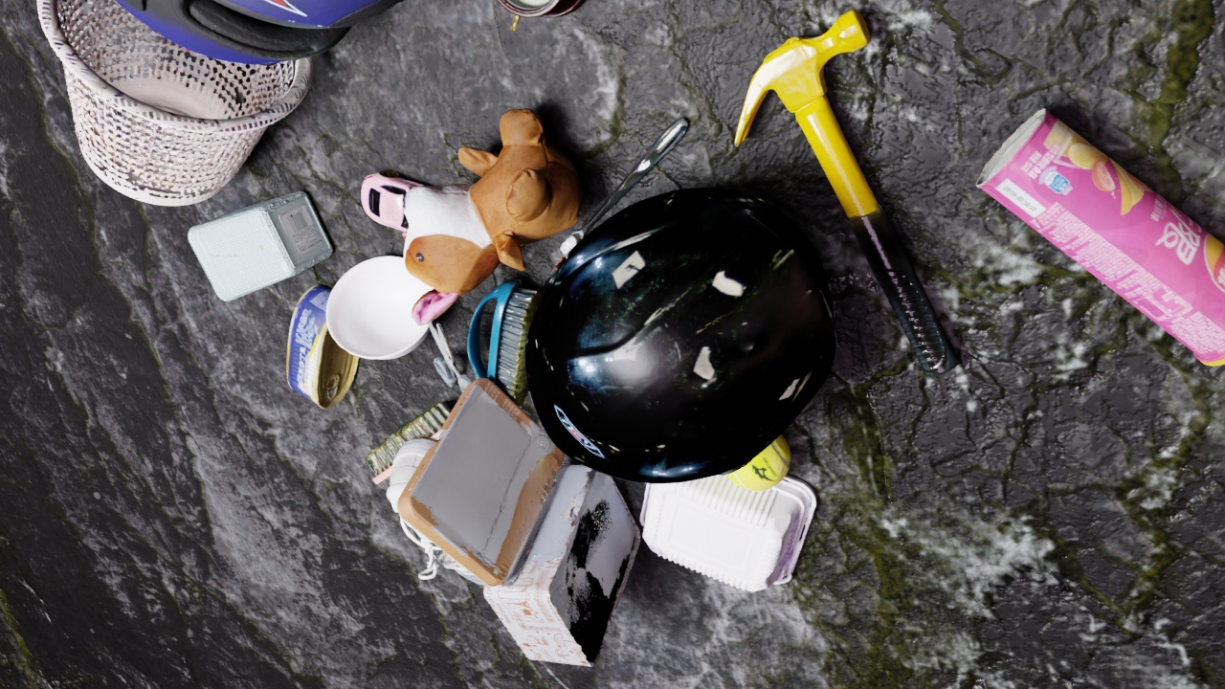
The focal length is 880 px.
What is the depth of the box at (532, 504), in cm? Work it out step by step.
Edges: (424, 451), (616, 605)
Physical span ≈ 24.7 cm
Span in pixels = √((616 - 424)² + (605 - 451)²) = 246 px
Depth = focal length × physical span / span in pixels = 880 × 24.7 / 246 = 88.4 cm
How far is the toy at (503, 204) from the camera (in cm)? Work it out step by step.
Edges: (412, 312), (578, 181)
Physical span ≈ 19.4 cm
Span in pixels = √((578 - 412)² + (312 - 181)²) = 211 px
Depth = focal length × physical span / span in pixels = 880 × 19.4 / 211 = 80.9 cm
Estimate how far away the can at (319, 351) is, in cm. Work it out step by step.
Edges: (299, 299), (341, 400)
Physical span ≈ 12.6 cm
Span in pixels = √((341 - 299)² + (400 - 299)²) = 109 px
Depth = focal length × physical span / span in pixels = 880 × 12.6 / 109 = 101.7 cm
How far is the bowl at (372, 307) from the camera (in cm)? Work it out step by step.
Edges: (327, 326), (429, 326)
Physical span ≈ 10.9 cm
Span in pixels = 429 - 327 = 102 px
Depth = focal length × physical span / span in pixels = 880 × 10.9 / 102 = 94.0 cm
